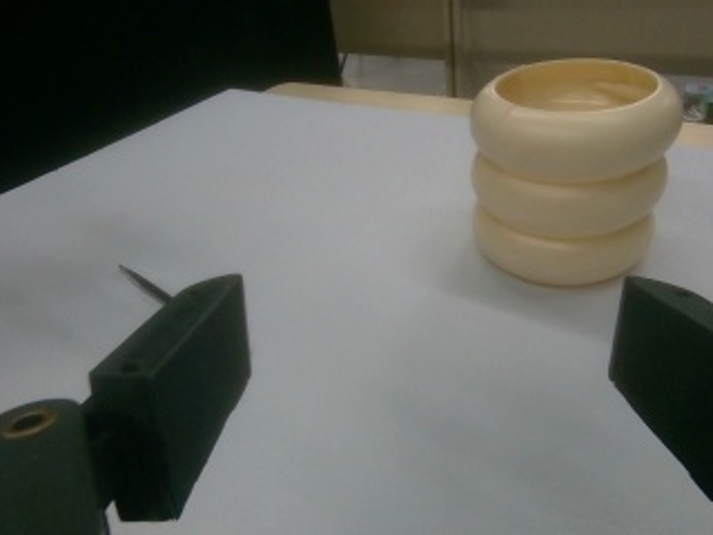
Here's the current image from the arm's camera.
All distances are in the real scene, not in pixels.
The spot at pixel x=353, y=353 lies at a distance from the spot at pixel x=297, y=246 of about 0.115 m.
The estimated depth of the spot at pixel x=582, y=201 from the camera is 0.230 m.
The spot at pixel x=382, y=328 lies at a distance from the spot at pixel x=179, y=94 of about 0.892 m.
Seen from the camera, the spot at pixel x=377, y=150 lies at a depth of 0.452 m.
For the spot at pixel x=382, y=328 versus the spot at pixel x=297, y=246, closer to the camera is the spot at pixel x=382, y=328.
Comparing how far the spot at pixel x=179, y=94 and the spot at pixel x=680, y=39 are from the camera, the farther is the spot at pixel x=680, y=39.
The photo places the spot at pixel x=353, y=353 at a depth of 0.257 m.
